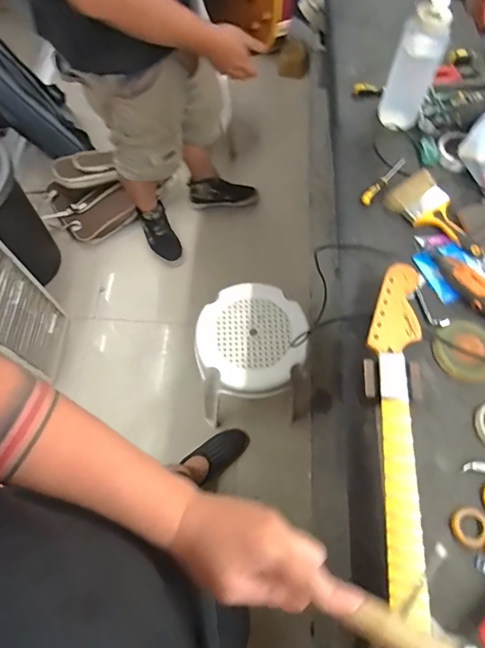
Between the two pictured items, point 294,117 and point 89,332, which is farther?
point 294,117

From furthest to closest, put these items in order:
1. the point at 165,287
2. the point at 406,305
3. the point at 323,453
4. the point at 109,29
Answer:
the point at 165,287 → the point at 323,453 → the point at 109,29 → the point at 406,305

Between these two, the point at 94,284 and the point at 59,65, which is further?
the point at 94,284

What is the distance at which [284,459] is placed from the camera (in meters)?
1.448

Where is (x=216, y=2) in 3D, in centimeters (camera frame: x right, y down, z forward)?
(-6.6, -81.9, 106.8)

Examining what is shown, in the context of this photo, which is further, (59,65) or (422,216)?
(59,65)

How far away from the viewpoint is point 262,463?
57.73 inches

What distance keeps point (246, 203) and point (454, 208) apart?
1.053 m

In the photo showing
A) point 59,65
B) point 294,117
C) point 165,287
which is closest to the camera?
point 59,65

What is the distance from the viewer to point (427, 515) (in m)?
0.679

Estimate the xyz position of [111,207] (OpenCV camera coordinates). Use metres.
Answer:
(-0.554, -0.492, 1.783)

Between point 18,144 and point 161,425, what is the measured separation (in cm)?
158.7

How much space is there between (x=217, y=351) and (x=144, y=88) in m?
0.701

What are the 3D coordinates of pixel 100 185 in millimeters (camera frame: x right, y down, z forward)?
(-606, -588, 1802)

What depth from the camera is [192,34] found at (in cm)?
91.9

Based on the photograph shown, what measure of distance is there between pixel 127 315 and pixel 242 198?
27.14 inches

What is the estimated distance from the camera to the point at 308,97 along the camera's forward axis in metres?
2.227

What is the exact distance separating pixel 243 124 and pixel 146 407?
1762 millimetres

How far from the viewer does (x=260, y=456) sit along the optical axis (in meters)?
1.472

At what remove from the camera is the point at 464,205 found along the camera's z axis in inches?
35.05

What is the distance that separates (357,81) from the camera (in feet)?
3.612

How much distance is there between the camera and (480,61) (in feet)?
3.583

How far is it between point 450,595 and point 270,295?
0.779m
